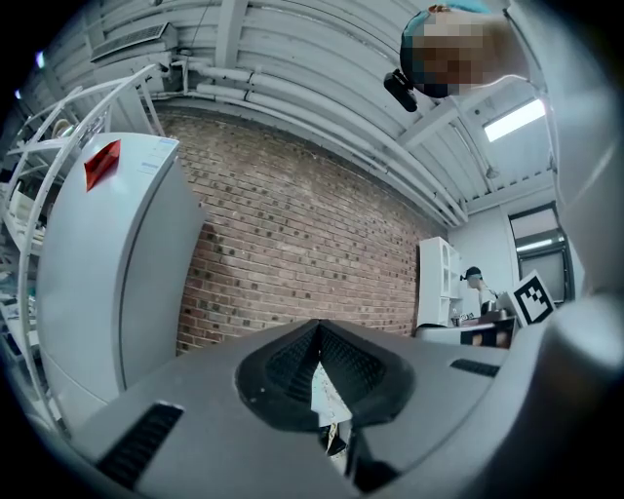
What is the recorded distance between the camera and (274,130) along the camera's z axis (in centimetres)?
112.6

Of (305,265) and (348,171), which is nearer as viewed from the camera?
(305,265)

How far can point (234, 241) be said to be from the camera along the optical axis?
2.812 ft

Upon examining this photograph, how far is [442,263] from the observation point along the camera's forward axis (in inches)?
49.88

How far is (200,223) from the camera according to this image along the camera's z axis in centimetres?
69.2

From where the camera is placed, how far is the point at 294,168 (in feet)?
3.700

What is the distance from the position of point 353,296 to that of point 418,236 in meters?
1.330

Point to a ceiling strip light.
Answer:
(514, 120)

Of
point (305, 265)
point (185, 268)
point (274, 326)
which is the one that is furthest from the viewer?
point (305, 265)

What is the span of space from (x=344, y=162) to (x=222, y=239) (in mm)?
1343

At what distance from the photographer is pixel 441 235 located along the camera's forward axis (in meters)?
2.066

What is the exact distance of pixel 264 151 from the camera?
1.045 m

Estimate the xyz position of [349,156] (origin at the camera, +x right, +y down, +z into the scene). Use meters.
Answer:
(0.386, -1.002, 1.408)

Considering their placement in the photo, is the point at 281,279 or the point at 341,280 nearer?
the point at 281,279

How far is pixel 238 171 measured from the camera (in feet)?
3.068

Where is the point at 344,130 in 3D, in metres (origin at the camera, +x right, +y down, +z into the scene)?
(0.273, -1.050, 1.072)

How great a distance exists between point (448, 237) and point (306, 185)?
9.290ft

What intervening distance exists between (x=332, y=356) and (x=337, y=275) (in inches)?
40.61
